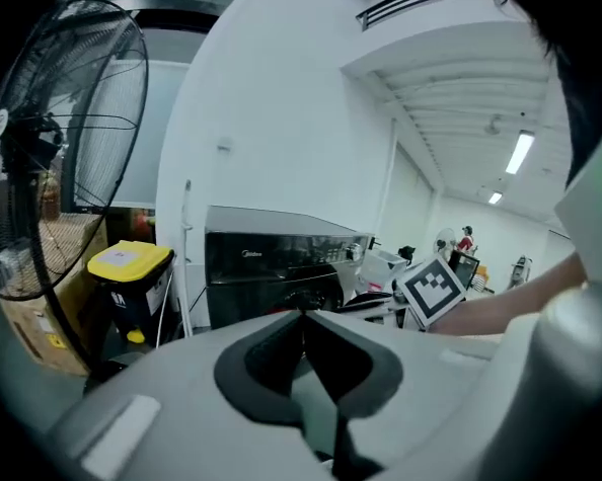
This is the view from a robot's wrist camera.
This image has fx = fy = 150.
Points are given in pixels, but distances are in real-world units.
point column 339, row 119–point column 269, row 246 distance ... 144.3cm
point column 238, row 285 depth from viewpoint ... 35.5cm
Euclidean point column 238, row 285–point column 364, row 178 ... 169.3cm
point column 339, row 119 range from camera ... 116.2cm
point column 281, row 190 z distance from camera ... 111.1cm
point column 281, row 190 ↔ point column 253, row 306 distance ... 90.6cm
